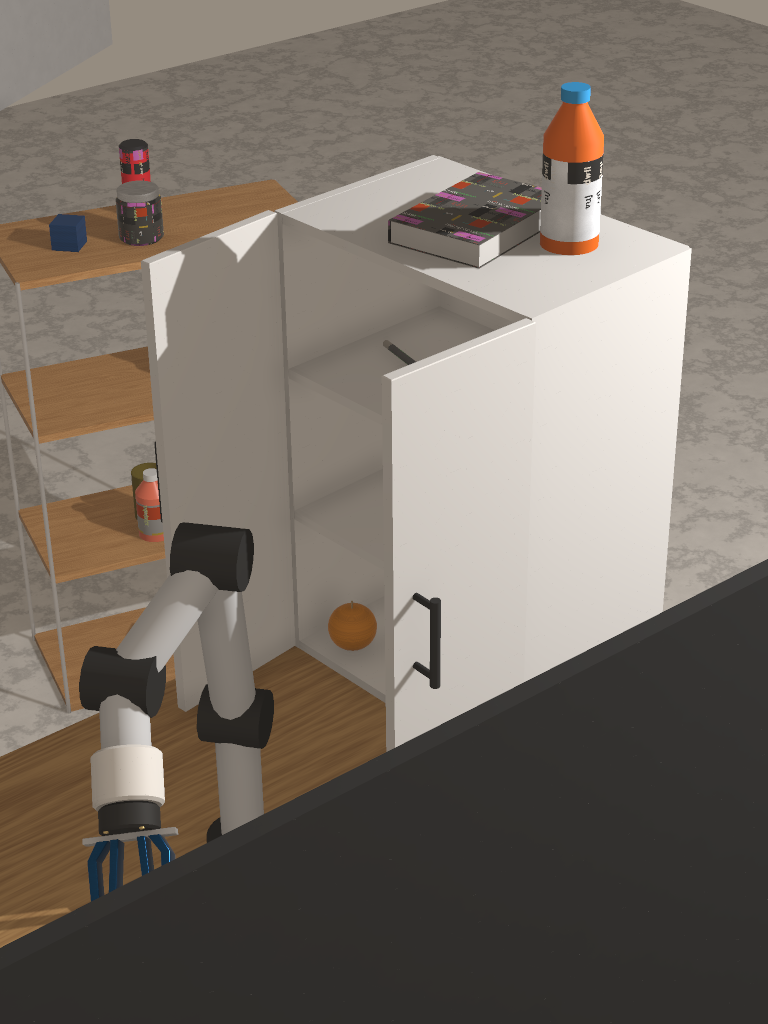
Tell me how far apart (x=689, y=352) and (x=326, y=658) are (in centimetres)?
288.3

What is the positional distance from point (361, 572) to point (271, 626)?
0.493ft

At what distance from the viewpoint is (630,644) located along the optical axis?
5.594 ft

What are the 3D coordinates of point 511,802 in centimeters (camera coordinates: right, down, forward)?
(11.4, 26.0, 168.5)

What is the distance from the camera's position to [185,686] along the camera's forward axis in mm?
2268

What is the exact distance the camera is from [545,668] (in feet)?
6.926

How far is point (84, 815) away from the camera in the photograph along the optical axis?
212.7cm

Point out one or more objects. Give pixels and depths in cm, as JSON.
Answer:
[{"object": "bottle", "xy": [572, 176], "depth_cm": 194.3}]

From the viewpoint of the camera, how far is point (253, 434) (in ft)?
7.215

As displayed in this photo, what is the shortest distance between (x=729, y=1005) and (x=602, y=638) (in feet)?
1.420

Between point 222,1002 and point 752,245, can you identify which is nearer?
point 222,1002

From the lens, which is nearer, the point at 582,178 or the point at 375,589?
the point at 582,178

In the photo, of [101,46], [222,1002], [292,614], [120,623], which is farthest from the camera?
[101,46]

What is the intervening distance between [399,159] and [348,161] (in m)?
0.171

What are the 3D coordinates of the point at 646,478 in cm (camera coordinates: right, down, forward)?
(29.3, -3.7, 210.8)

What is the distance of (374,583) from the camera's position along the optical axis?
8.058 ft

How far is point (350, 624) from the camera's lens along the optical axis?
2.341 meters

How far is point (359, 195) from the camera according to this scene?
2139 mm
